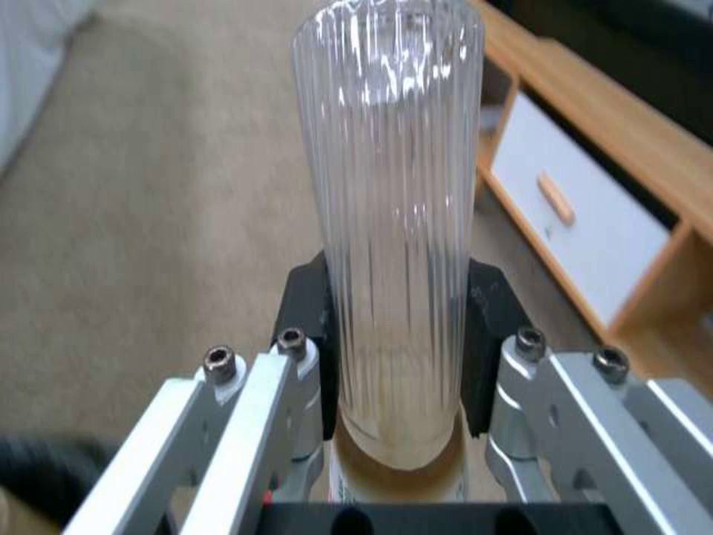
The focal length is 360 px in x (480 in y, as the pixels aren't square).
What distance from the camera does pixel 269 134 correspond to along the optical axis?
4.090ft

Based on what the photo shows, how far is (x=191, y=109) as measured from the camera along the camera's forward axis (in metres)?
1.238

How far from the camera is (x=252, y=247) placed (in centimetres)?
91.6

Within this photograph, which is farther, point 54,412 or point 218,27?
point 218,27

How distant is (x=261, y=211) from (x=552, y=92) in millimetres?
780

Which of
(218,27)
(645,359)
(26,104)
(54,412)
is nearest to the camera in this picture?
(54,412)

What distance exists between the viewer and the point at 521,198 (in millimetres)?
952

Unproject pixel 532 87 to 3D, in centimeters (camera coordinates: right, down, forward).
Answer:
(44.4, -34.7, 91.8)

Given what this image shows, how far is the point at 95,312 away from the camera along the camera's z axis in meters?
0.721

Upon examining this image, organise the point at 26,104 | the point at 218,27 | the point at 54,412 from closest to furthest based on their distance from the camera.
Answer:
the point at 54,412 → the point at 26,104 → the point at 218,27

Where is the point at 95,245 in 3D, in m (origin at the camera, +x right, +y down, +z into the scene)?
(-0.603, -0.038, 0.818)

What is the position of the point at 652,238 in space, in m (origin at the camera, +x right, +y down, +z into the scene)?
(0.552, -0.042, 0.673)

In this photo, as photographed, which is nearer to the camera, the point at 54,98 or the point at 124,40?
the point at 54,98

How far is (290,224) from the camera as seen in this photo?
0.996 m

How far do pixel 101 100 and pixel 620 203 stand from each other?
1462mm

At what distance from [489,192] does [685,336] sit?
0.649 m

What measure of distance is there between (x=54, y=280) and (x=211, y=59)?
1.008 m

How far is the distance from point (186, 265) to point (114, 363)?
0.747 feet

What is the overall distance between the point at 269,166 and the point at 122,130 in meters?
0.450

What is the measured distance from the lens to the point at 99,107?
113.1 cm

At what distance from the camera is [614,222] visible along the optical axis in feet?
2.411

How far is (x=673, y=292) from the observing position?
0.711 meters

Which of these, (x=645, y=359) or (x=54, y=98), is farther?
(x=54, y=98)
